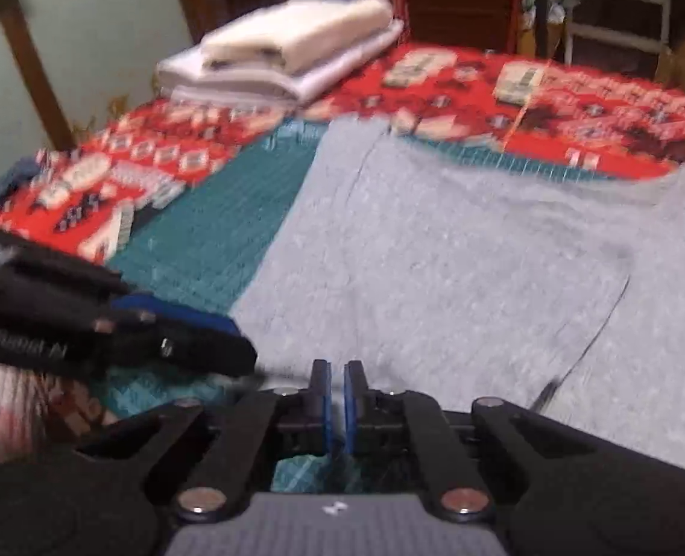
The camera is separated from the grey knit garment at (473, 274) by 22.9 cm.
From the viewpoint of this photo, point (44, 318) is 11.1 cm away.
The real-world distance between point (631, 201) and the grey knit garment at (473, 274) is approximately 13.1 cm.
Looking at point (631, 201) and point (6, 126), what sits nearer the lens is point (631, 201).
